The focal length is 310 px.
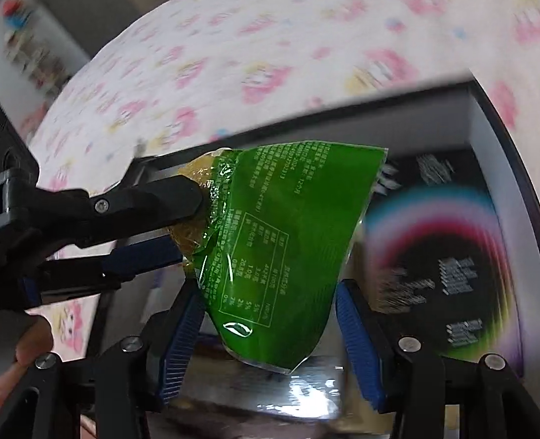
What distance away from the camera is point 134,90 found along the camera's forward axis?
613 mm

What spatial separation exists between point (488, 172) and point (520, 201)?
0.059 meters

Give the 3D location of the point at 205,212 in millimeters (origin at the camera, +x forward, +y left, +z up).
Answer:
(114, 24, 3)

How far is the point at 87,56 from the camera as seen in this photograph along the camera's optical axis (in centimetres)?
230.5

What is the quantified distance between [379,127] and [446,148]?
0.206 ft

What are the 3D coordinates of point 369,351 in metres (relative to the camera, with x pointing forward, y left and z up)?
(0.074, -0.027, -0.036)

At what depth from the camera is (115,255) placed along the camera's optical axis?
6.56 inches

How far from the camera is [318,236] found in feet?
0.365

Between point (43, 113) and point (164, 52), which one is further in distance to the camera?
point (43, 113)

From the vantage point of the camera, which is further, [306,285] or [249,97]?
[249,97]

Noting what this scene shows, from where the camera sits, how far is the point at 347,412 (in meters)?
0.167

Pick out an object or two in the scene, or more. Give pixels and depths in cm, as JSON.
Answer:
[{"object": "black carton", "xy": [437, 253], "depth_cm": 18.5}]

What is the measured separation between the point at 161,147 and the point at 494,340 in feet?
1.542

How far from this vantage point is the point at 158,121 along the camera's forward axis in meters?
0.488

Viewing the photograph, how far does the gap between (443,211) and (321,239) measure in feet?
0.448

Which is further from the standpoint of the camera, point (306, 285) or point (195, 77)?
point (195, 77)

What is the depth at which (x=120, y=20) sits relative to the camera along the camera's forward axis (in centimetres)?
202.4

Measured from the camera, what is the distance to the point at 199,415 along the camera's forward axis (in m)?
0.187
